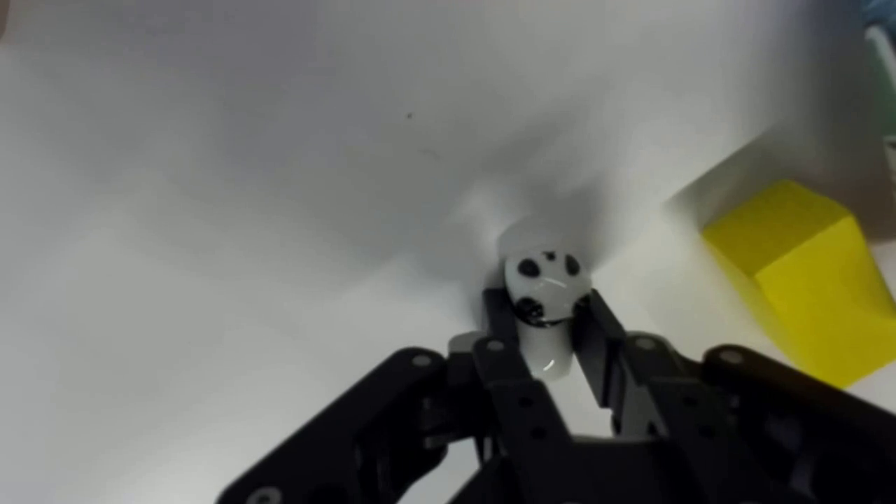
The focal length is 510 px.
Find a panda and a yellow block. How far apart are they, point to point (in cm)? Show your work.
Panda: at (549, 281), depth ≈ 15.5 cm
Yellow block: at (812, 281), depth ≈ 14.6 cm
Gap in the image plane ≈ 7.3 cm
Depth gap = 15.5 − 14.6 = 0.9 cm
Total distance = √(gap in the image plane² + depth gap²) = √(7.3² + 0.9²) = 7.4 cm
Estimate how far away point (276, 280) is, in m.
0.17
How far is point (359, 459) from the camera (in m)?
0.09
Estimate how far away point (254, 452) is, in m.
0.20
